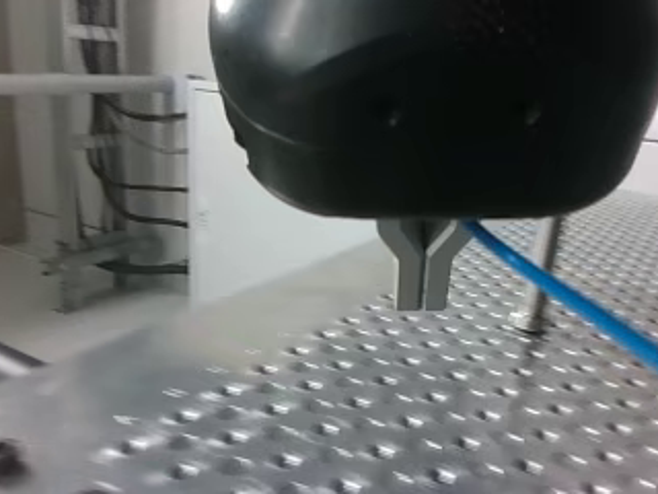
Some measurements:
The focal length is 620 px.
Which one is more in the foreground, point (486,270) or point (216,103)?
When point (486,270) and point (216,103) are compared by distance to the camera, the closer is point (486,270).
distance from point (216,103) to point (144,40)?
The vector from point (216,103) to point (144,40) has a length of 1.8 feet.
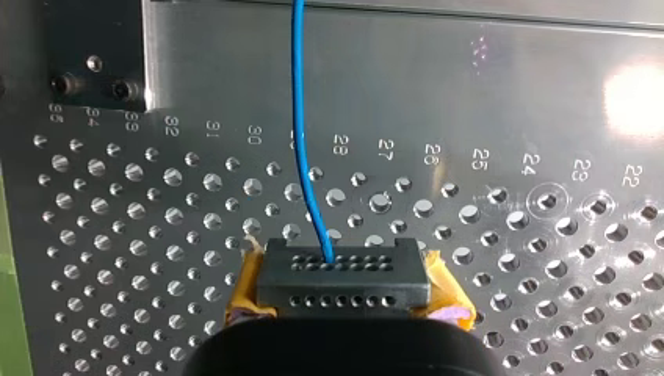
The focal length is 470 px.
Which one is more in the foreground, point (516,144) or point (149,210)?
When point (516,144) and point (149,210) are compared by distance to the camera, the closer is point (516,144).
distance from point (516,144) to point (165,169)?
The vector from point (516,144) to point (165,169) has a length of 0.5 feet.
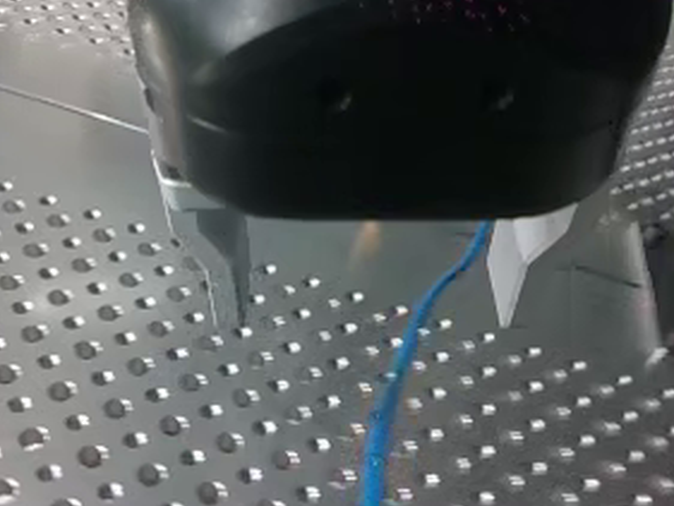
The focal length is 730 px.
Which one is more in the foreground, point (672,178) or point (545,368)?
When point (672,178) and point (545,368) are compared by distance to the camera, the closer is point (545,368).
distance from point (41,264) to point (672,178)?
The vector from point (41,264) to point (672,178) has a length of 1.2 feet.
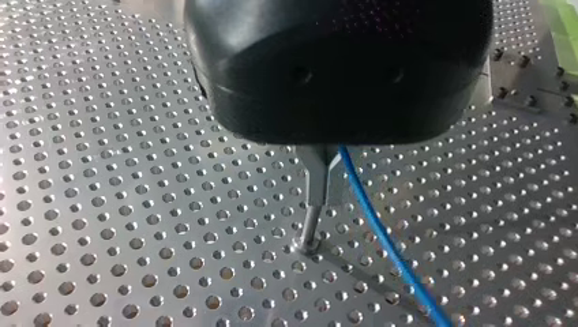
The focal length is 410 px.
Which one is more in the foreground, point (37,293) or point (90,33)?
When point (37,293) and point (90,33) are compared by distance to the camera, the closer is point (37,293).
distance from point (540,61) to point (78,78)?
The vector from point (540,61) to point (78,78) has a length of 1.6 feet.
